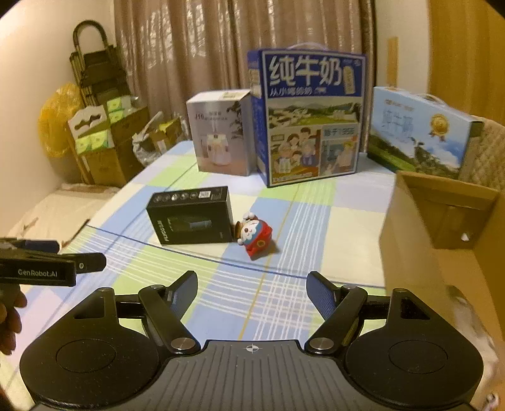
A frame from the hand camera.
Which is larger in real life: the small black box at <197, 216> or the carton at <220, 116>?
the carton
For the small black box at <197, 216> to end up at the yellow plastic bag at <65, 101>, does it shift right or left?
left
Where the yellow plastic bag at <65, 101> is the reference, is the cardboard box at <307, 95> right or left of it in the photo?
right
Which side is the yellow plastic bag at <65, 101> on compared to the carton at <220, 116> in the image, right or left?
left
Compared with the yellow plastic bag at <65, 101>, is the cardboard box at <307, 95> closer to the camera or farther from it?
closer
